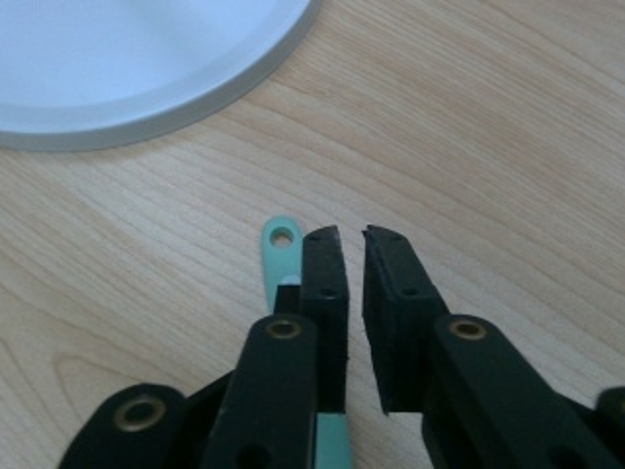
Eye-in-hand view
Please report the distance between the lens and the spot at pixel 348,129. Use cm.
16.5 cm
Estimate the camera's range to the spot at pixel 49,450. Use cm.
12.7 cm
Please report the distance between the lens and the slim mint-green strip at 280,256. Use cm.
14.6 cm
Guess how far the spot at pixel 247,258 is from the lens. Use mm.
148 mm
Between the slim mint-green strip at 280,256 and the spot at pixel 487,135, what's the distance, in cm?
9.3 cm
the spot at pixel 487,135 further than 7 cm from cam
Yes
